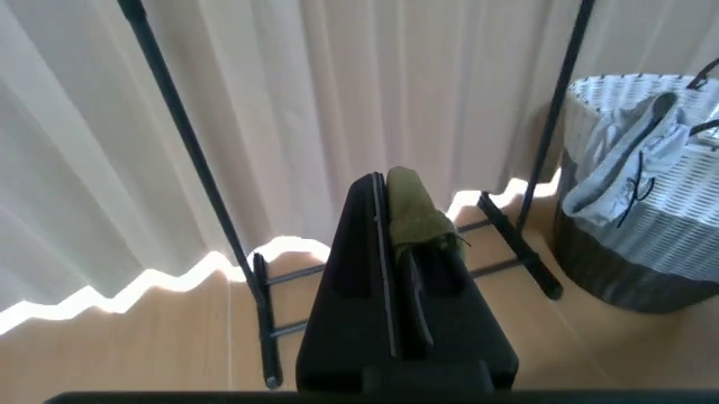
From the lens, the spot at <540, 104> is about 100.4 centimeters away.
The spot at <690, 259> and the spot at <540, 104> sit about 49.6 centimeters from each other.
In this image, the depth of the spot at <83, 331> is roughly 102.3 centimeters.
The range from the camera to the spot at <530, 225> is 112.8 centimeters.
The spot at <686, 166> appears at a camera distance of 64.7 centimeters.
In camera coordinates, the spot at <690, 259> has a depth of 74.8 centimeters.
